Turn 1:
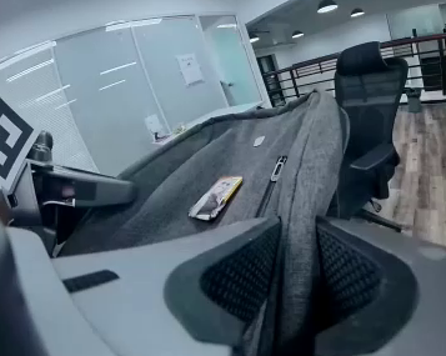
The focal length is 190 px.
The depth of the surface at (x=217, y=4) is 8.3 feet.
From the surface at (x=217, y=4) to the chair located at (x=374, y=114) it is 11.1 feet.
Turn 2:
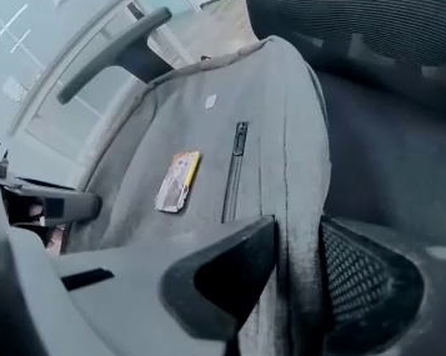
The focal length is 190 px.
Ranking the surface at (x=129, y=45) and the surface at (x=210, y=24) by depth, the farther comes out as the surface at (x=210, y=24).
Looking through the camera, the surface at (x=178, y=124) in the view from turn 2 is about 0.9 feet away.
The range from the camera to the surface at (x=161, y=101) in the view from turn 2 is 1.0 feet.
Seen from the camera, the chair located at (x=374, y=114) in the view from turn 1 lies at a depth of 2.3 feet.
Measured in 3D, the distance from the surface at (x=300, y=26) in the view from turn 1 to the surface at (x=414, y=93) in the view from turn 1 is 16.9 feet.
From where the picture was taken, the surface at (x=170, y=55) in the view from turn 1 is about 8.1 feet away.
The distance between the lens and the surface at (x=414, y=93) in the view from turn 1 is 4.3 feet.
